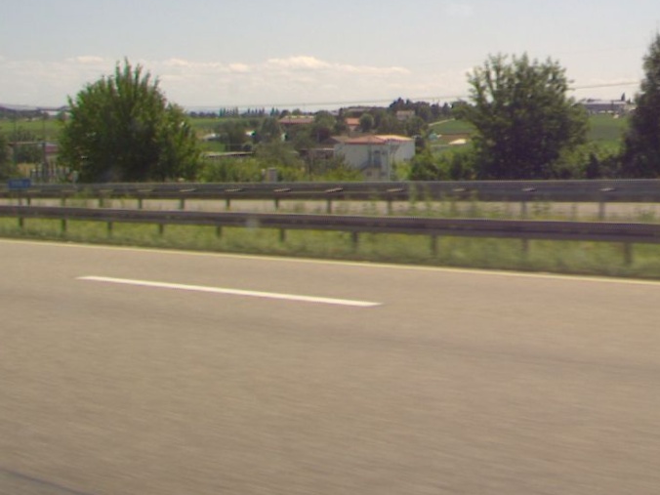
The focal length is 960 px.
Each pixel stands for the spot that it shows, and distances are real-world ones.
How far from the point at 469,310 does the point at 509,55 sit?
1198 inches

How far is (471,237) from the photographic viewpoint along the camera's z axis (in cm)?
1746

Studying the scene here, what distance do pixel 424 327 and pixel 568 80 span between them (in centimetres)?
3165

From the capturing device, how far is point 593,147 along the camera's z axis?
117 ft

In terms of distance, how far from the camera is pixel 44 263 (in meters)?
18.2

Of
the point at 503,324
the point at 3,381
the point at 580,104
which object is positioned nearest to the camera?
the point at 3,381

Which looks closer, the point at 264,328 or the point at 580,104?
the point at 264,328

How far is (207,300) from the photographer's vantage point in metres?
12.5

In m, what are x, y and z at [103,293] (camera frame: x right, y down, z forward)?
(-2.83, 0.54, 13.57)

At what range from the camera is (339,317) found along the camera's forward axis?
10.6m

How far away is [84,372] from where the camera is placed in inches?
320

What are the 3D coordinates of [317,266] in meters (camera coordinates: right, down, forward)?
(-0.14, 0.29, 16.90)

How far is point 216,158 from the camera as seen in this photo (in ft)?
174

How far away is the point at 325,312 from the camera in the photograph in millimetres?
10961

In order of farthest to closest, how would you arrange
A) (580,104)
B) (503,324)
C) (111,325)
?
(580,104) > (111,325) > (503,324)

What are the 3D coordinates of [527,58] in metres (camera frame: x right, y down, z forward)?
(8.00, -7.42, 38.30)

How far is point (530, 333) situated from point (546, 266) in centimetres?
600

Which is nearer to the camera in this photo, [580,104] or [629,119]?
[629,119]

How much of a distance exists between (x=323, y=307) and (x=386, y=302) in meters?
0.81

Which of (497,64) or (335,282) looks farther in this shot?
(497,64)

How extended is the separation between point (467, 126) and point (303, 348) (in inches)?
1292

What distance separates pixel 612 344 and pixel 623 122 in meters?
29.1

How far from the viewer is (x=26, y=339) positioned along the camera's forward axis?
986cm
